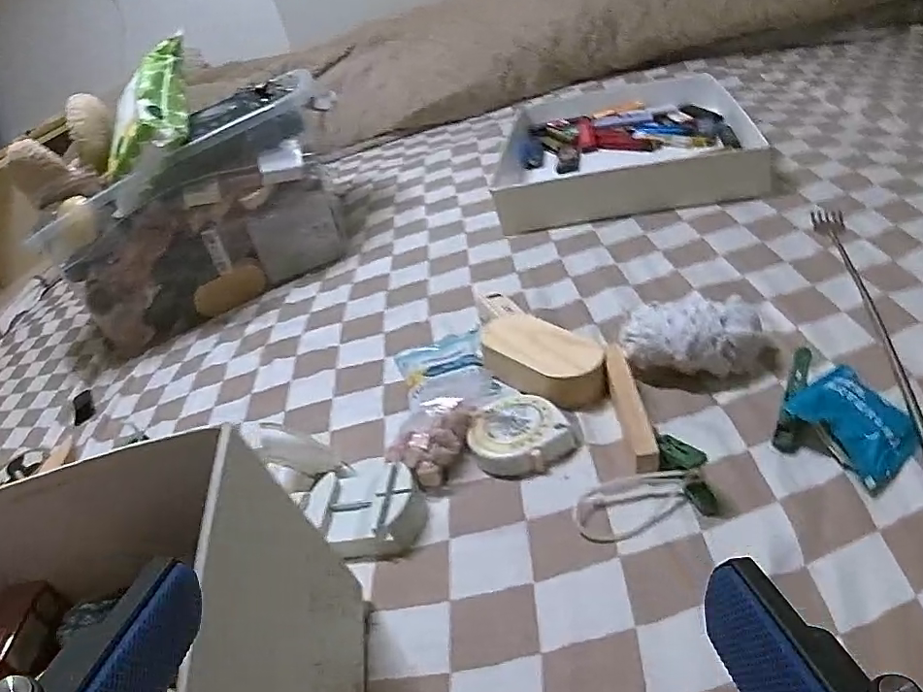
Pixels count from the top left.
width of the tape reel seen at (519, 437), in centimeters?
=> The span of the tape reel seen at (519, 437) from edge to edge is 5.3 centimeters.
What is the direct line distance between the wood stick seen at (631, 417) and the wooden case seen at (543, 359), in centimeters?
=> Measured point to point, the wood stick seen at (631, 417) and the wooden case seen at (543, 359) are 7.1 centimeters apart.
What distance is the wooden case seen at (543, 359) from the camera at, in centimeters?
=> The camera is separated from the wooden case seen at (543, 359) by 35.1 centimeters.
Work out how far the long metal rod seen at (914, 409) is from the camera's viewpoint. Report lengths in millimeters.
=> The long metal rod seen at (914, 409) lies at roughly 242 millimeters from the camera.
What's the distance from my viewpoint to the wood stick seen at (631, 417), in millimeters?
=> The depth of the wood stick seen at (631, 417) is 302 millimeters.
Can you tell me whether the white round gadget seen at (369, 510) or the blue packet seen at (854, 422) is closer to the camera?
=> Comparing how far the white round gadget seen at (369, 510) and the blue packet seen at (854, 422) are from the camera, the nearer is the blue packet.
